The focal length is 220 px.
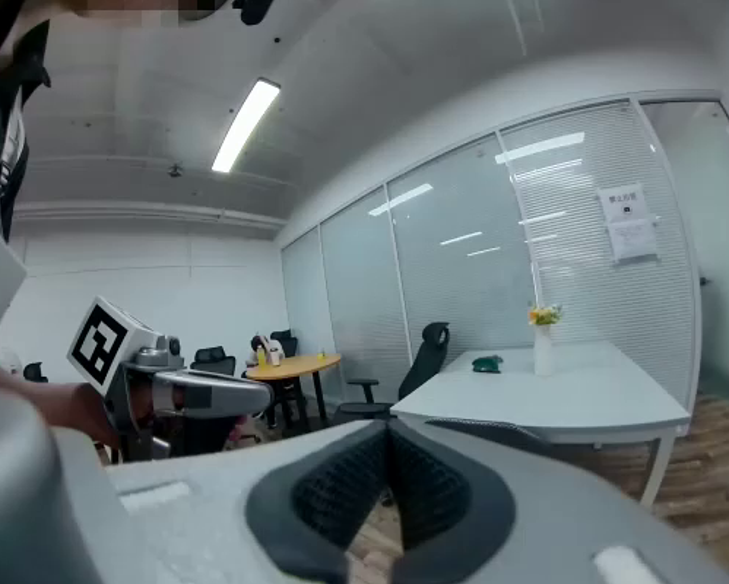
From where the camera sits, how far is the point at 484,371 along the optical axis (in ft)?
3.25

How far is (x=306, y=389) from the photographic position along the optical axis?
3124 mm

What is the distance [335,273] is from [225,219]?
1.74 meters

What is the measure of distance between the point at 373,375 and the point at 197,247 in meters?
2.94

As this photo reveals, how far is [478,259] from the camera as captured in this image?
1.50 m

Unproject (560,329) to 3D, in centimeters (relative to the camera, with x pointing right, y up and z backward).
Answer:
(128.2, -22.5, -109.7)

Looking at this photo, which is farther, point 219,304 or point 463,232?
point 219,304

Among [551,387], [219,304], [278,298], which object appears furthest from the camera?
[278,298]

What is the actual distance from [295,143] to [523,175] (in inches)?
111.50

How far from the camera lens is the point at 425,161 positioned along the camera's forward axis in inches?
69.15

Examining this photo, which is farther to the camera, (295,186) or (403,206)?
(295,186)

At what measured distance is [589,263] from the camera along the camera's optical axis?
0.97 meters

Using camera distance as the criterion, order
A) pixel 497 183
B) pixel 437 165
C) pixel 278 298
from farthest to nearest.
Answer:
pixel 278 298, pixel 437 165, pixel 497 183

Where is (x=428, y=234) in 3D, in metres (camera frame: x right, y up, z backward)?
(0.533, 0.495, -1.777)

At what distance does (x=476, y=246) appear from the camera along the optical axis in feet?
4.92

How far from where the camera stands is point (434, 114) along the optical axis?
1720 mm

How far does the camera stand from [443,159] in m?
1.67

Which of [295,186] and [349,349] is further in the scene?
[295,186]

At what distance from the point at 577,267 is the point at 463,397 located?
1161mm

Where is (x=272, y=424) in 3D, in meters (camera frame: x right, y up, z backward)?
(-1.111, -1.507, -2.230)

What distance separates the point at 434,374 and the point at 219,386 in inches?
46.39

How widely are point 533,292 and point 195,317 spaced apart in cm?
367.8

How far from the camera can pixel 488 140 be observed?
1.40 meters
